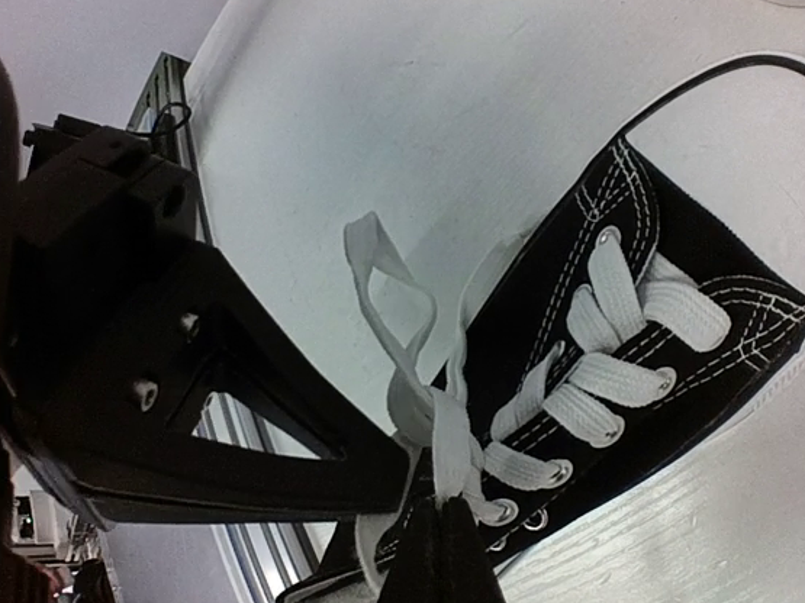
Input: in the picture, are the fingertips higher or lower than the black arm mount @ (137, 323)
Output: Lower.
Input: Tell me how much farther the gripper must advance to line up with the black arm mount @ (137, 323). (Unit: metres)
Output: 0.020 metres.
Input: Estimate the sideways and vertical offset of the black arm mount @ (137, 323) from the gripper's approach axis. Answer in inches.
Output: 2.8 inches to the left, 1.3 inches up.
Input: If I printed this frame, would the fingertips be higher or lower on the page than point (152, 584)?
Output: Higher.
